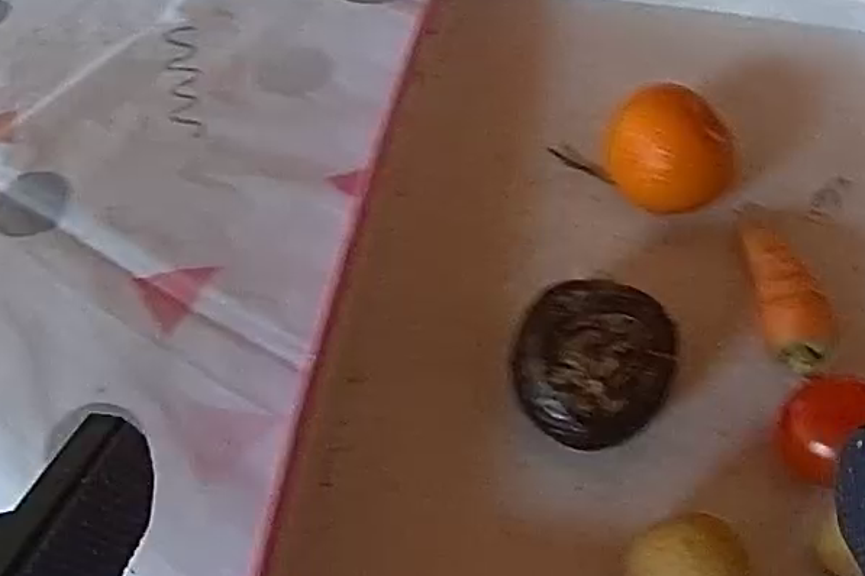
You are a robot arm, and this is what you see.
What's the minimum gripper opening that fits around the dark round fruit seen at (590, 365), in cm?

3.9

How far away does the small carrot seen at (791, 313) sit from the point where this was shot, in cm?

22.9

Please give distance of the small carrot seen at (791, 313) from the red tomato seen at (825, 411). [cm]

3.4

